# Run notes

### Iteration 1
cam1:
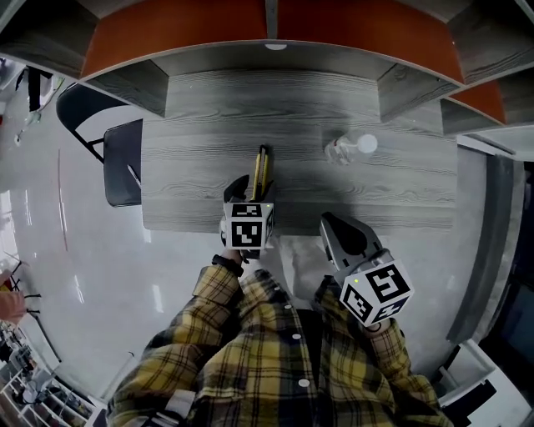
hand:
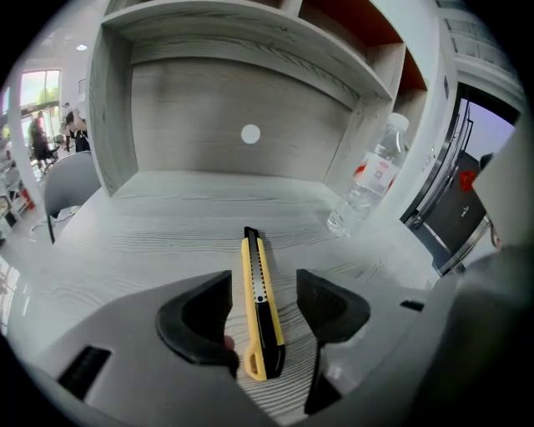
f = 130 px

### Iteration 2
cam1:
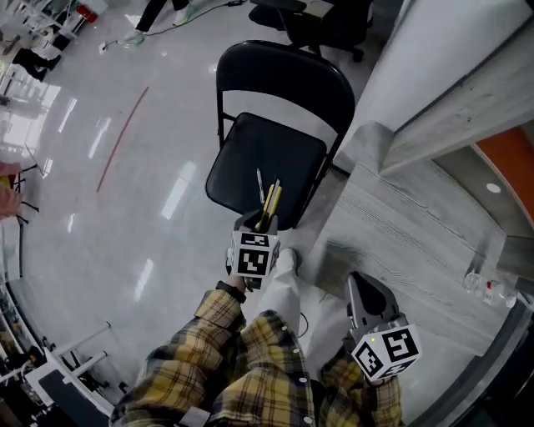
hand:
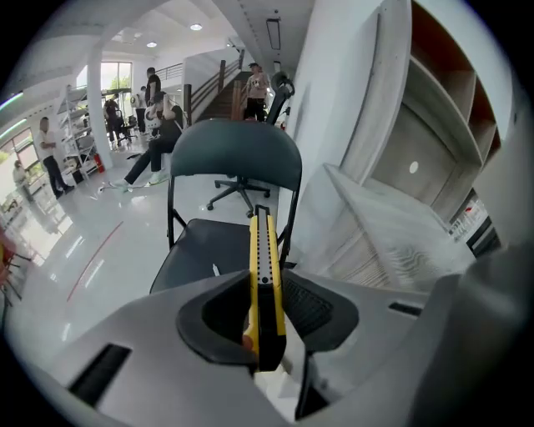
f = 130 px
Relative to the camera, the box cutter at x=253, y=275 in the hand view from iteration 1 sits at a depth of 128 mm.
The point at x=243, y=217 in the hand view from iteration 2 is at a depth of 1122 mm.
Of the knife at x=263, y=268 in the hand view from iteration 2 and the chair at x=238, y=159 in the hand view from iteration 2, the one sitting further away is the chair.
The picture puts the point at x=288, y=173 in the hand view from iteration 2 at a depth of 381 mm.
